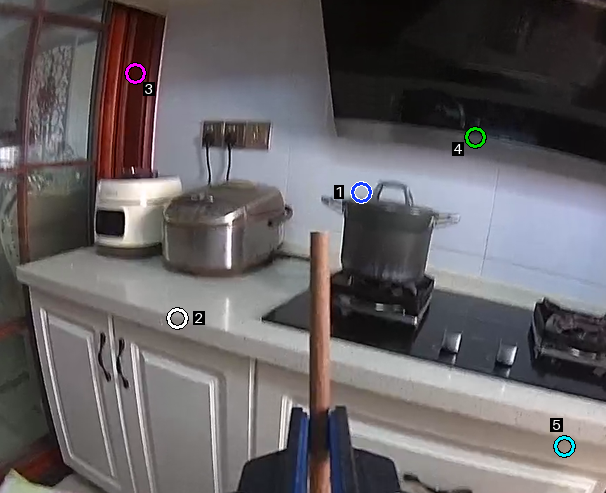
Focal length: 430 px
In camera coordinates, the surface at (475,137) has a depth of 1073 mm.
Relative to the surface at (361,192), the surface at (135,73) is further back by 201 mm.
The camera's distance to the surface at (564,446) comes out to 546 mm.
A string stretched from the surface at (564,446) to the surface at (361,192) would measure 864 mm.
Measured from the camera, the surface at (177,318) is 799 mm away.
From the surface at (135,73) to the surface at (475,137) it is 1178 mm.
